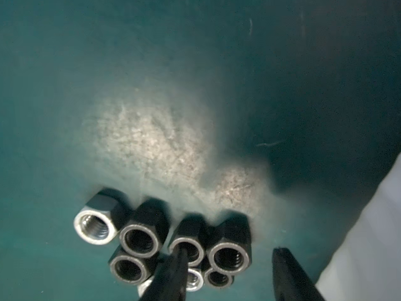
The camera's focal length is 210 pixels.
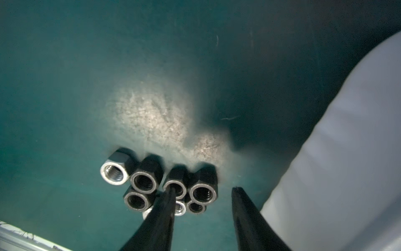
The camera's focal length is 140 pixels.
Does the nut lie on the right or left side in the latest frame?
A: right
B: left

B

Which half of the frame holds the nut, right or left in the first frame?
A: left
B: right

A

